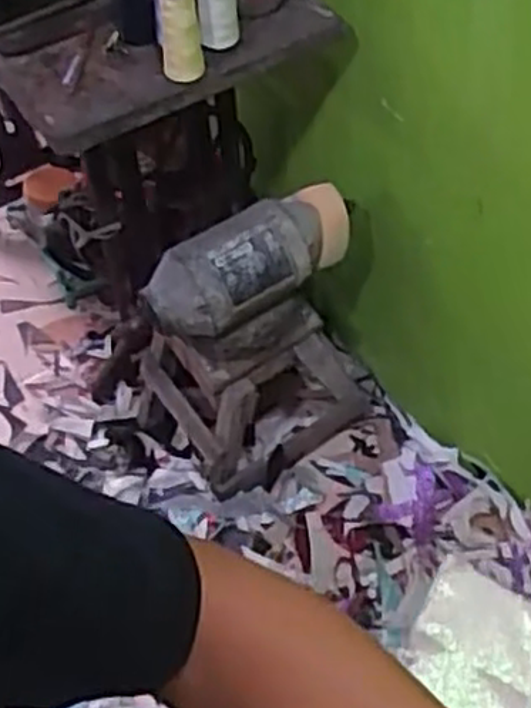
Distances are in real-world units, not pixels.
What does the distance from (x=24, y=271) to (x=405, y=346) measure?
762 millimetres

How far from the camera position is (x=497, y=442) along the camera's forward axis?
141.7cm

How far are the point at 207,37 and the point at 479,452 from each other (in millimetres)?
764

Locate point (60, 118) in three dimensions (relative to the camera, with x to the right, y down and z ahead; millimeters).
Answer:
(-224, -258, 998)

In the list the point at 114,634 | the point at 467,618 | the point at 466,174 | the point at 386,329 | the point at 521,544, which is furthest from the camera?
the point at 386,329

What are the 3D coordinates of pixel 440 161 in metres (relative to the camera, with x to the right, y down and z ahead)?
(0.229, -0.252, 1.173)

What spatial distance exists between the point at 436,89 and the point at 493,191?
15.2 cm

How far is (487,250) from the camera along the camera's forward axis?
48.63 inches

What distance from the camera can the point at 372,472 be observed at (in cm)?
150.5

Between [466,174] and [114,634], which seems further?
[466,174]

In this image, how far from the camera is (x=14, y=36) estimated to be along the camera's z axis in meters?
1.068

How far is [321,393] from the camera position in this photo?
62.14 inches

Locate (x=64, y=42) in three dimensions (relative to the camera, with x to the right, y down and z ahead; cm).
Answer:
(-23.8, -37.0, 106.9)

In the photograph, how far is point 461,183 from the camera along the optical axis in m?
1.176

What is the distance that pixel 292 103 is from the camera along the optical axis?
54.45 inches

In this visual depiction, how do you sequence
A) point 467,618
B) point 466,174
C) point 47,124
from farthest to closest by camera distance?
1. point 466,174
2. point 47,124
3. point 467,618

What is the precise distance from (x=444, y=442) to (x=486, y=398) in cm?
11.7

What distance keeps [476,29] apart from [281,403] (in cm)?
78.8

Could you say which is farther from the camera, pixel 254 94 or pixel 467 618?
pixel 254 94

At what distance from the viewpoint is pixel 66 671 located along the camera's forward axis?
365mm

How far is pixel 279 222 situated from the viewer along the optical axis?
3.857ft

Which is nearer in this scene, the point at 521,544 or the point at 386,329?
the point at 521,544

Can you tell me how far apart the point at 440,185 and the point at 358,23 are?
242mm
